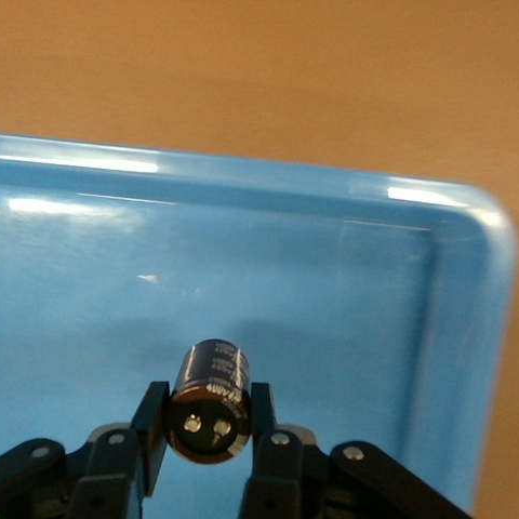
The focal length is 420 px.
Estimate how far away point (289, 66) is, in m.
0.221
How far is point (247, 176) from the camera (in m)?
0.197
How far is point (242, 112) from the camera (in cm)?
22.3
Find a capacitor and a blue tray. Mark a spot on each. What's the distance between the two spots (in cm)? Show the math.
Capacitor: pixel (208, 421), depth ≈ 14.0 cm
Blue tray: pixel (56, 270), depth ≈ 22.9 cm
Offset in the image plane ≈ 10.1 cm
Depth offset = 22.9 - 14.0 = 8.9 cm
Distance = √(offset in the image plane² + depth offset²) = √(10.1² + 8.9²) = 13.5 cm
